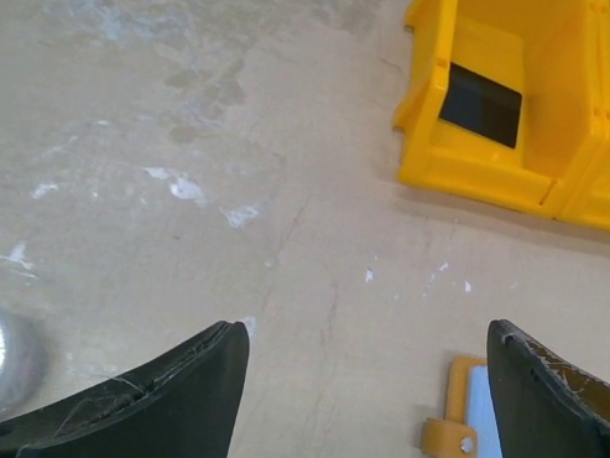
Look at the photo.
**Question:** What's the distance from my viewpoint to the black block at pixel (x=481, y=104)? Round it. Tell me briefly.
**Answer:** Roughly 16 in.

**Question:** Pixel (x=608, y=302) or the card holder at pixel (x=454, y=443): which one is farther away from the camera? Answer in a sentence.
**Answer:** That's pixel (x=608, y=302).

**Question:** What is the direct line distance between the card holder at pixel (x=454, y=443) and the black block at pixel (x=481, y=104)? Round it. Tell me briefly.
**Answer:** 10 in

**Question:** Report the depth value at pixel (x=470, y=440). Round it. Answer in a sentence.
**Answer:** The depth is 12 in.

**Question:** How far does pixel (x=568, y=155) sit from pixel (x=483, y=89)? Round it. Tell me briefly.
**Answer:** 4 in or so.

**Question:** In terms of distance from the camera, does pixel (x=483, y=89) exceed pixel (x=568, y=155)?
**Answer:** Yes.

**Question:** Find the distance between pixel (x=272, y=155) and the camera. Round it. Tell me briefly.
**Answer:** Roughly 14 in.

